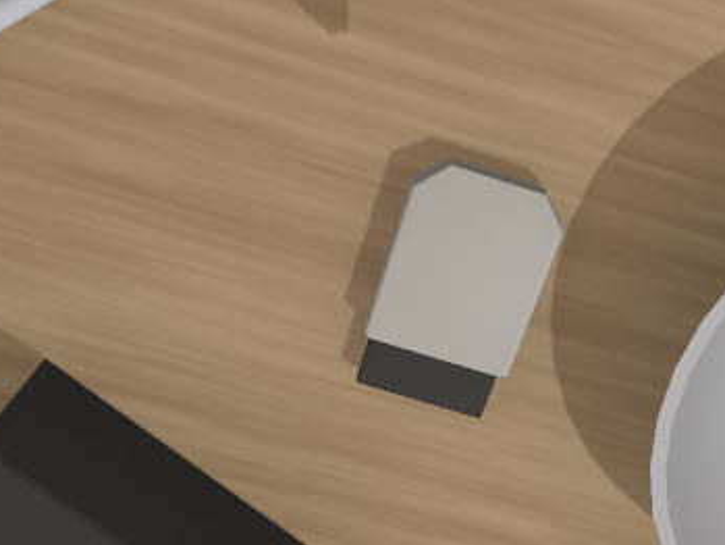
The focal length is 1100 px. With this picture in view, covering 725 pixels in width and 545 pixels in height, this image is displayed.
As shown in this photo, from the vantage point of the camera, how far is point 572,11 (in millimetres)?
210

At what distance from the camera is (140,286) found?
0.24m

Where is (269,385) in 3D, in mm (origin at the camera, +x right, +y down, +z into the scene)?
(-21, 25, 245)

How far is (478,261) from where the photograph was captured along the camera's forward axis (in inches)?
8.72

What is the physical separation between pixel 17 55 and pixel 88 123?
0.02m

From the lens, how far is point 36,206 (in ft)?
0.77

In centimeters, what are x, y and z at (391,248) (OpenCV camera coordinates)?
(0.6, -0.5, 22.3)

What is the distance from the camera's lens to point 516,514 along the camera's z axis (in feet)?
0.83

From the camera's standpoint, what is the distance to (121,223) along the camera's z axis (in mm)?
233

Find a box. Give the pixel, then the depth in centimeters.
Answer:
(88, 537), 21.7 centimeters

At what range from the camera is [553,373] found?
0.782ft

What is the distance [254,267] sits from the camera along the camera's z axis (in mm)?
234

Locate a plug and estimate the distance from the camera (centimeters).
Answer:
(458, 286), 22.4 centimeters
